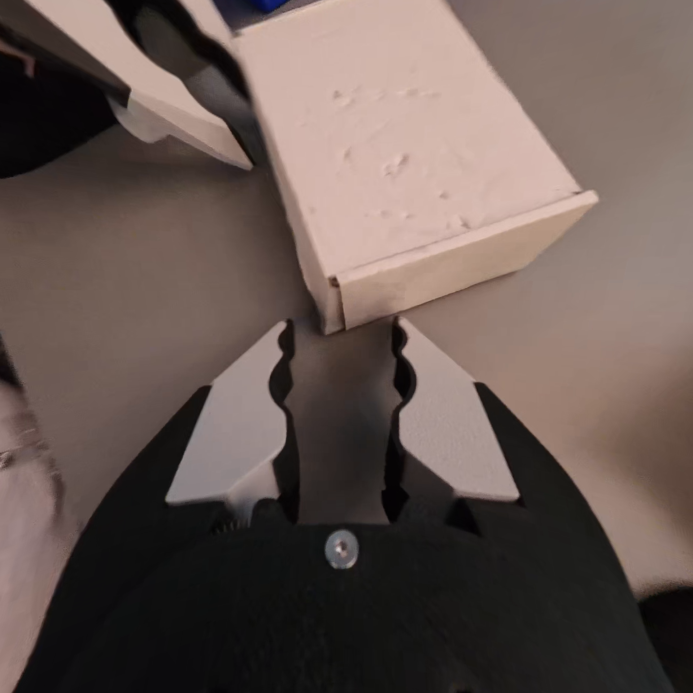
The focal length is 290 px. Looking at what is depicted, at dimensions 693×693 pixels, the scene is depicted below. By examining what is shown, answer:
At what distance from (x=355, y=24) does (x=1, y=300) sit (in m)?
0.250

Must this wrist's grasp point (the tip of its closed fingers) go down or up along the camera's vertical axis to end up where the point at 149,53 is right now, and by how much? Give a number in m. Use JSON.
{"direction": "up", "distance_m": 0.171}

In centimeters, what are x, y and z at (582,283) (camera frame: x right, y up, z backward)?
(12.8, 3.4, -15.8)

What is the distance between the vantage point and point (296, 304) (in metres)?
0.163

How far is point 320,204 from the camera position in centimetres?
11.7

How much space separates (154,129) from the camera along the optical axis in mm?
165

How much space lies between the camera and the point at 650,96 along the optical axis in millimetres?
191

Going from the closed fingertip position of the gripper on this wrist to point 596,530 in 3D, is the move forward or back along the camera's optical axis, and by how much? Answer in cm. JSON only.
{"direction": "back", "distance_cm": 9.7}

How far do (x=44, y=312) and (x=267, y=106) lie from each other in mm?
170

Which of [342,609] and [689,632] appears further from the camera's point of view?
[689,632]

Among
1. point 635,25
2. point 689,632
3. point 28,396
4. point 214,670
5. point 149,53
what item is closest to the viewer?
point 214,670

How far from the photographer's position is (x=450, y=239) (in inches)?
4.33

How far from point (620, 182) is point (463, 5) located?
0.186 m

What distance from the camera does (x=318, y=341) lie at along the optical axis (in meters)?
0.157

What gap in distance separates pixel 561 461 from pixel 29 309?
0.297 meters

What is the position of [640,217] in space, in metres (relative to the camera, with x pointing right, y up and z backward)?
(0.169, 0.074, -0.167)

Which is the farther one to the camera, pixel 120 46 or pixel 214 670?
pixel 120 46

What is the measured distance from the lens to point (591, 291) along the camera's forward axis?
0.157m

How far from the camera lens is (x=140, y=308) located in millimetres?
167

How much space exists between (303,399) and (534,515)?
0.357 ft

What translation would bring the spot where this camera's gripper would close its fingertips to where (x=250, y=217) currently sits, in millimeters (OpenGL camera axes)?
(-58, 67, -27)

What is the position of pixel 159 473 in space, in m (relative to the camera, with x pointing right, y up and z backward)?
(-0.043, -0.029, -0.067)

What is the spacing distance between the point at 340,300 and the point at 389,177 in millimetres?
54

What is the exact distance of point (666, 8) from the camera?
212 millimetres

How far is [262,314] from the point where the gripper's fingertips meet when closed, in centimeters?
4.7

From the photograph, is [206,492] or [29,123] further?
[29,123]

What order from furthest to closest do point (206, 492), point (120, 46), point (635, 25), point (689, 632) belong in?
point (635, 25) → point (120, 46) → point (689, 632) → point (206, 492)
